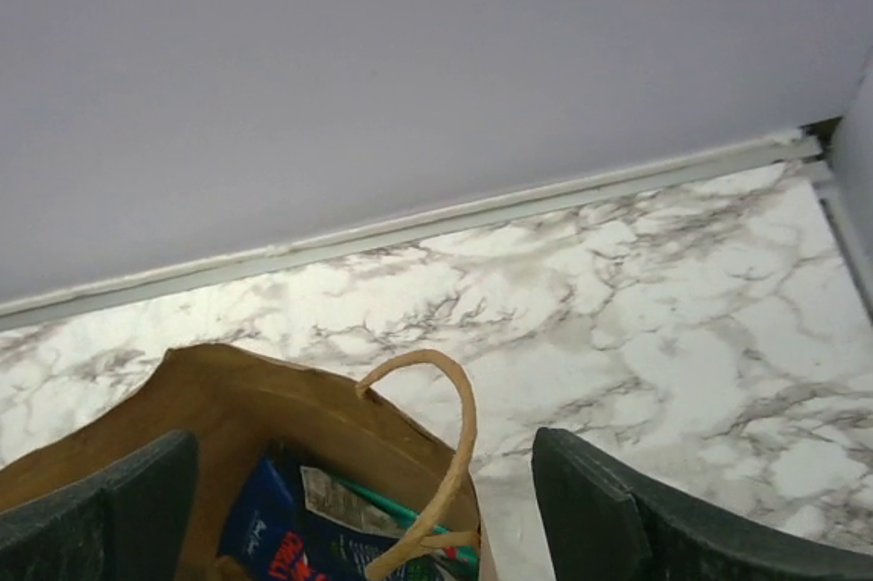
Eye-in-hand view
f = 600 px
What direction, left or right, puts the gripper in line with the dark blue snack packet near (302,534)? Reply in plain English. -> For the dark blue snack packet near (302,534), it's left.
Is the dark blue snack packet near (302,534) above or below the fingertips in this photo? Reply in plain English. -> In the photo, the dark blue snack packet near (302,534) is below the fingertips.
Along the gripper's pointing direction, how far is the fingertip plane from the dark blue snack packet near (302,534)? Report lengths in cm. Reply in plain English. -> Roughly 7 centimeters ahead of the tips.
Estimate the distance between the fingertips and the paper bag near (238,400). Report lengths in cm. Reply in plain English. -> About 16 centimeters straight-line.
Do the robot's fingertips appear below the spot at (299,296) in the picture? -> Yes.
